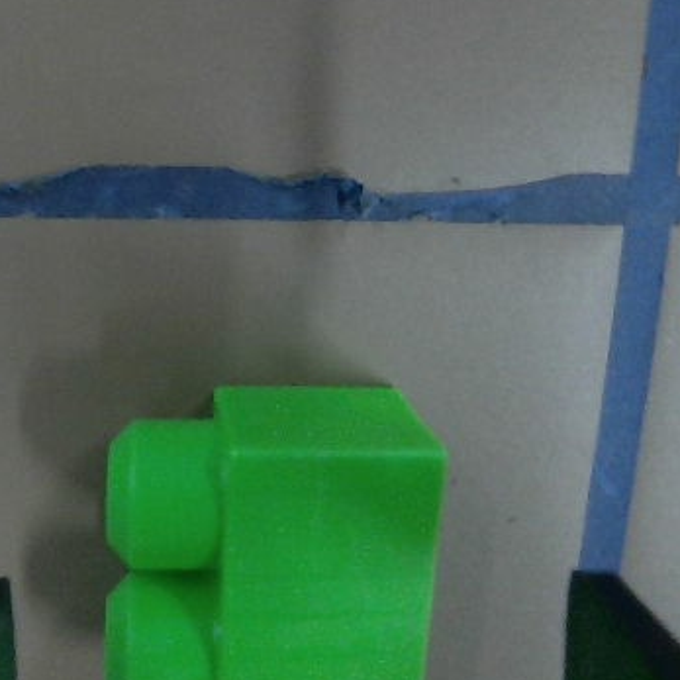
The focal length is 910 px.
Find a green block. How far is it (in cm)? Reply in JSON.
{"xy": [277, 522], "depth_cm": 15.2}
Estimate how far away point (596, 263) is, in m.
0.183
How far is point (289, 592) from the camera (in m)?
0.155
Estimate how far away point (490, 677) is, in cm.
20.3
